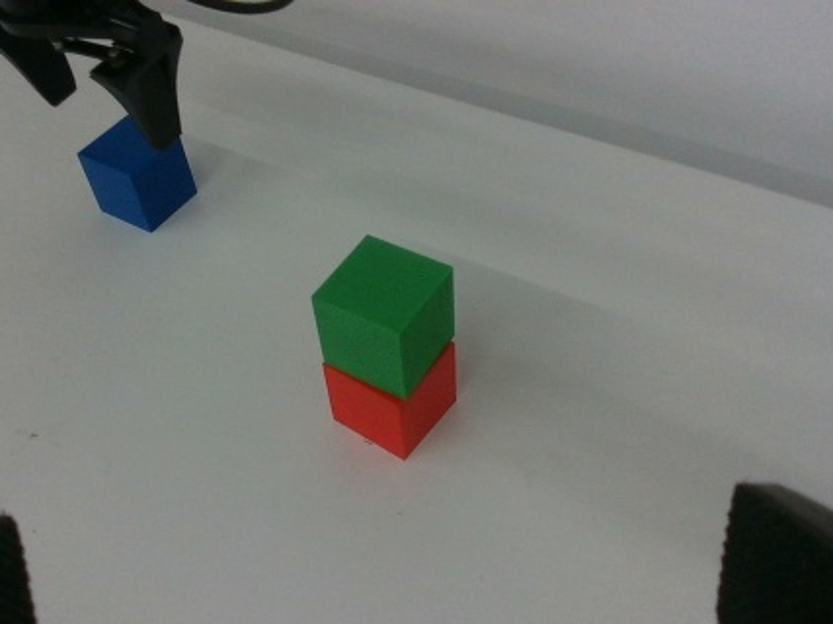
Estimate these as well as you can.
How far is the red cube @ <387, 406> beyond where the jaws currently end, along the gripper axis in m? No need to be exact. Approximately 0.31 meters.
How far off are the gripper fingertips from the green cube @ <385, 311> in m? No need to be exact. Close to 0.29 meters.
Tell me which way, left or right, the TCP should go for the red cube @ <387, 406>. Easy: right.
